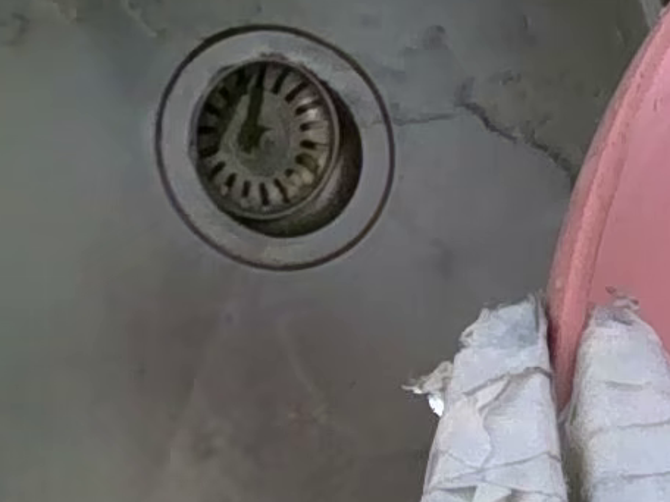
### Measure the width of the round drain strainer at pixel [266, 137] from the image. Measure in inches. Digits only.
2.8

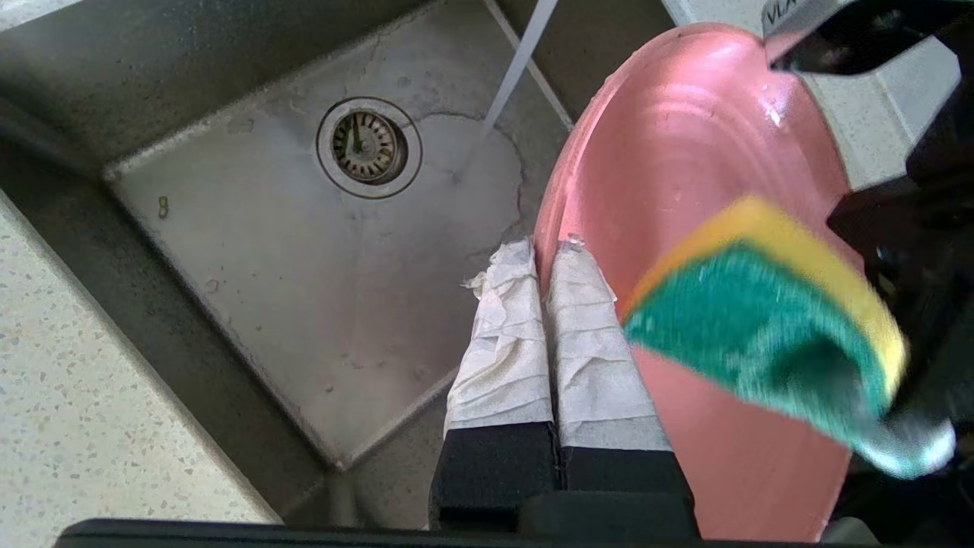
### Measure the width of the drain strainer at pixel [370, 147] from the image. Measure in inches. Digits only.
4.6

